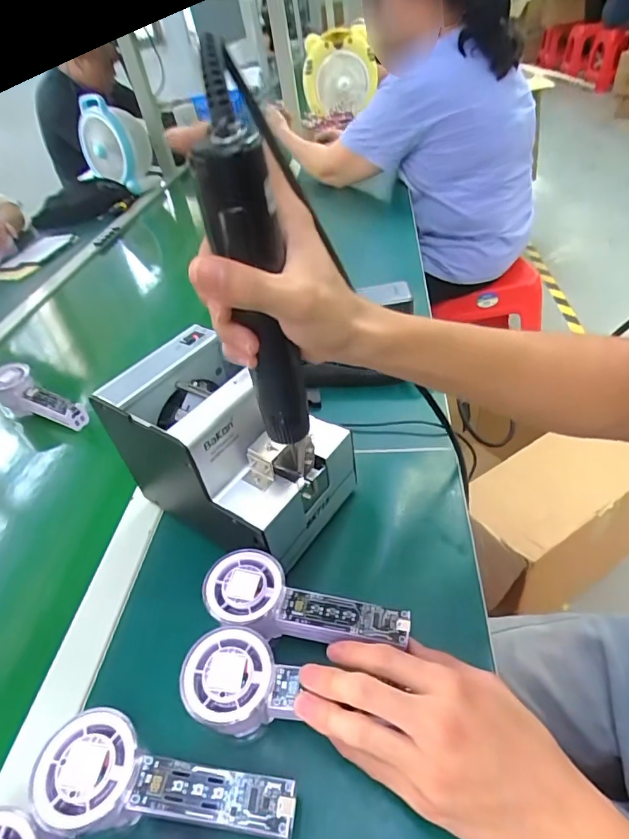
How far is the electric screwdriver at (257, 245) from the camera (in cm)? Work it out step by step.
Opposite edges: (204, 33), (293, 447)
Actual size parallel to the image plane ≈ 24.0 cm
Size in pixels = sqrt((293 - 204)^2 + (447 - 33)^2) = 423 px
Focal length ≈ 470 px
Depth = focal length * actual size / size in pixels = 470 * 24.0 / 423 = 26.7 cm
